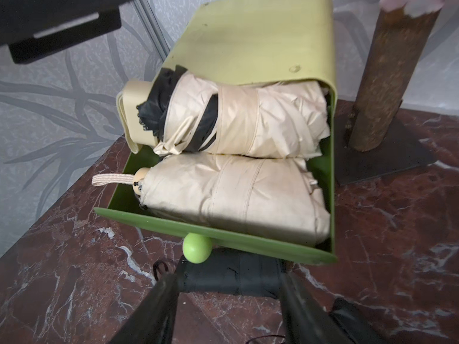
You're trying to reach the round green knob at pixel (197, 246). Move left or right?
left

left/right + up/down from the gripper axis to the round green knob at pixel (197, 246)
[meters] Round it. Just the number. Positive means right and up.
-0.02, -0.03

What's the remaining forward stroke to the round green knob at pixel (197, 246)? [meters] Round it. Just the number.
0.05

